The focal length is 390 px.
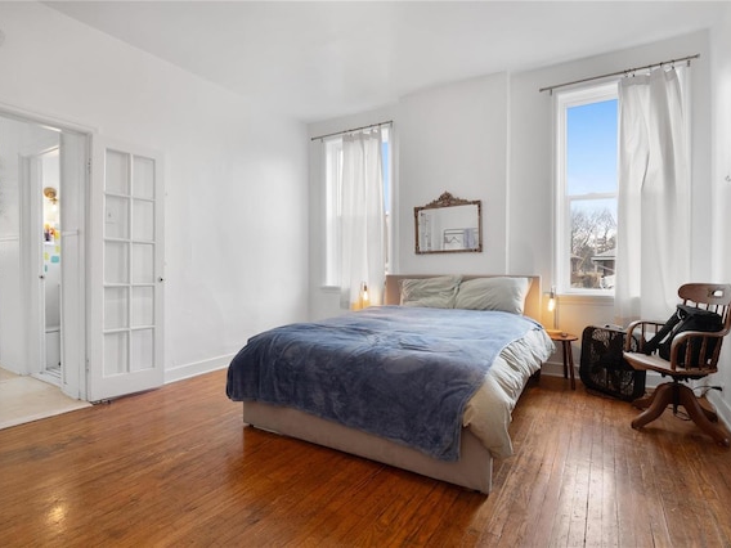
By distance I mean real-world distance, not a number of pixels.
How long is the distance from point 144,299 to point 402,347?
2.53 m

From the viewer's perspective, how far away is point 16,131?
3857 mm

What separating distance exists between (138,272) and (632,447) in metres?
3.87

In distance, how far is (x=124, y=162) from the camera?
3319 millimetres

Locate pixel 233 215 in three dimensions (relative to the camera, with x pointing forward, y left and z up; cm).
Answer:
(437, 148, 66)

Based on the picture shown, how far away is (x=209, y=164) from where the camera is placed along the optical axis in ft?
13.4

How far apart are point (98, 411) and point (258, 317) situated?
1969mm

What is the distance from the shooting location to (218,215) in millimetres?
4197

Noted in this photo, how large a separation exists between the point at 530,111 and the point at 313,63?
2.22 m

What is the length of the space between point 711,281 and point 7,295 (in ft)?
21.4

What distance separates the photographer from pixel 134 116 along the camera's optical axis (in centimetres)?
341

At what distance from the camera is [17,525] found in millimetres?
1602

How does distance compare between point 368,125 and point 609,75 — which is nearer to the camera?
point 609,75

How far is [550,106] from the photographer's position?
3.83 metres

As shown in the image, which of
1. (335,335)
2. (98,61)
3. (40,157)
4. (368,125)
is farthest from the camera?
(368,125)

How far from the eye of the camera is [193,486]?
1.89 m

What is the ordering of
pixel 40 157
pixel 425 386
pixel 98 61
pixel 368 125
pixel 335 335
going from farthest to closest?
pixel 368 125 → pixel 40 157 → pixel 98 61 → pixel 335 335 → pixel 425 386

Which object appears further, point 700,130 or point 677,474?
point 700,130

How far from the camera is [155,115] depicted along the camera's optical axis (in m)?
3.58

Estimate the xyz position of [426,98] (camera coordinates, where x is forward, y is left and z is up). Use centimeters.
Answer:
(440, -69, 199)

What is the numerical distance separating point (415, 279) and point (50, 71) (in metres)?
3.56

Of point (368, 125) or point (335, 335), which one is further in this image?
point (368, 125)

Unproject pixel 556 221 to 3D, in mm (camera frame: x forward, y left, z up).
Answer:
(3846, -1893, 515)
